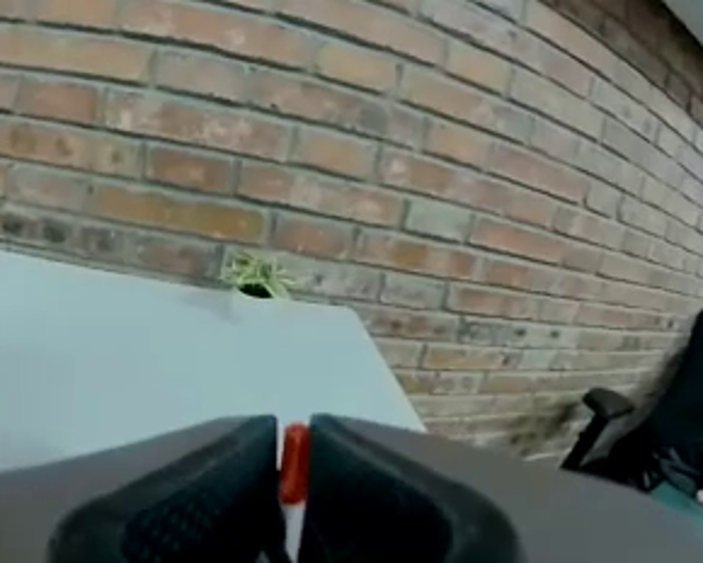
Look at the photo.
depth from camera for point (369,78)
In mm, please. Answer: 434 mm
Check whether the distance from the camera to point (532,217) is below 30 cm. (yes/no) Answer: no
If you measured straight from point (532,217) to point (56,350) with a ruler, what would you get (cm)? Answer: 69.4 cm
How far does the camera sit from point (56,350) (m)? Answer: 0.272 m
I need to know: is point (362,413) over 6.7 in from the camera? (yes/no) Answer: yes
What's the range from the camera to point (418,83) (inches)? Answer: 17.9 in
